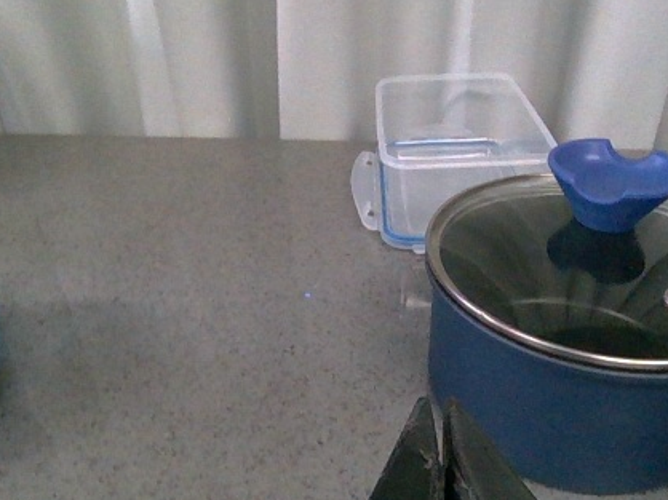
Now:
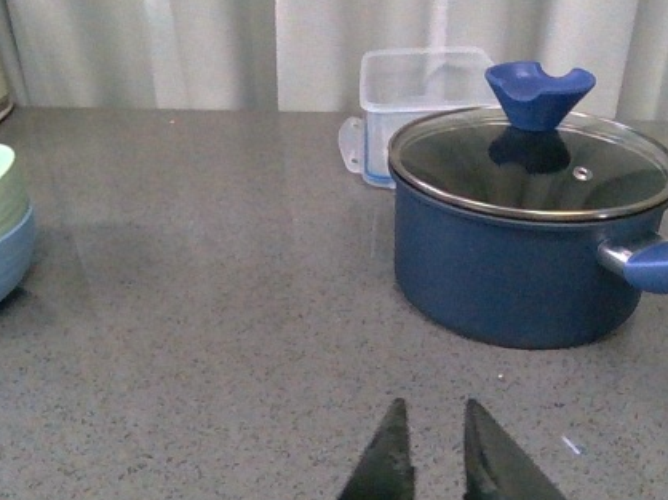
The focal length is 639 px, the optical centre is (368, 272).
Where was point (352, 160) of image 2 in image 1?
[368, 213]
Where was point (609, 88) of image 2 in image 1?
[649, 117]
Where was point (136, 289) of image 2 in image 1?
[123, 402]
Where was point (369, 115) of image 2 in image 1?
[389, 167]
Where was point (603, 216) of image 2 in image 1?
out of view
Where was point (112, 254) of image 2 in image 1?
[95, 347]
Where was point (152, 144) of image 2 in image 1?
[141, 184]
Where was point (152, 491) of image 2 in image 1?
out of view
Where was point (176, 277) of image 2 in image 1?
[170, 382]
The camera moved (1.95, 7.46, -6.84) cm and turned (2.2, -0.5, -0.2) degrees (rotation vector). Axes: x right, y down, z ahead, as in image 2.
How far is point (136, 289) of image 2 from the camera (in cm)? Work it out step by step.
Match in image 1: (123, 402)
Lens distortion: small
Corrected for the turn = (123, 402) rotated by (-2.2, 0.5, 0.2) degrees = (127, 426)
Parallax in y = 426 - 289 = 137 px
Pixels from centre = 426 - 272 = 154 px
Depth = (focal length × move down - pixels from centre × move ahead) / parallax = (639 × 7.46 - 154 × (-6.84)) / 137 = (4766.94 - (-1053.36)) / 137 = 5820.3 / 137 = 42.5 cm
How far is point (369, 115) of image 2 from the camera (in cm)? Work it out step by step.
Match in image 1: (389, 167)
Lens distortion: small
Corrected for the turn = (389, 167) rotated by (-2.2, 0.5, 0.2) degrees = (395, 192)
Parallax in y = 192 - 115 = 77 px
Pixels from centre = 192 - 272 = -80 px
Depth = (focal length × move down - pixels from centre × move ahead) / parallax = (639 × 7.46 - (-80) × (-6.84)) / 77 = (4766.94 - 547.2) / 77 = 4219.74 / 77 = 54.8 cm
